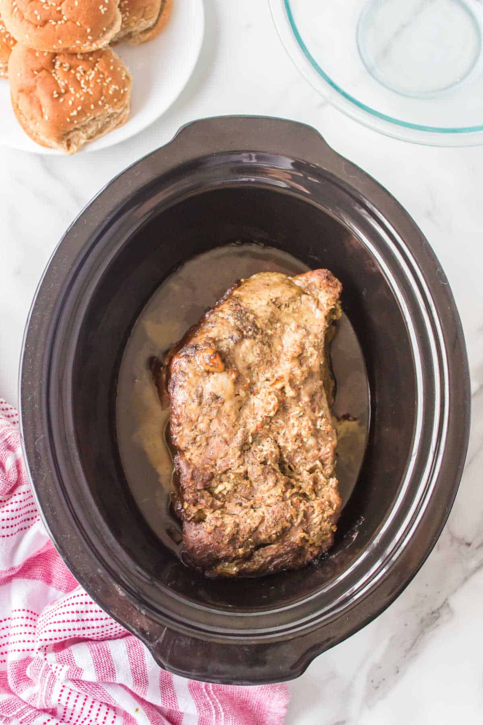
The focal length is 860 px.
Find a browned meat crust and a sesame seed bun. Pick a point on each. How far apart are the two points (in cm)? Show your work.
Browned meat crust: pixel (255, 426), depth ≈ 58.1 cm
Sesame seed bun: pixel (68, 95), depth ≈ 62.9 cm
Offset across the image ≈ 27.3 cm
Depth offset = 62.9 − 58.1 = 4.8 cm
Distance = √(offset across the image² + depth offset²) = √(27.3² + 4.8²) = 27.7 cm
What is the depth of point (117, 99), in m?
0.633
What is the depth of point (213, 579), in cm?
60.2
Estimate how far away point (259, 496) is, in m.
0.585
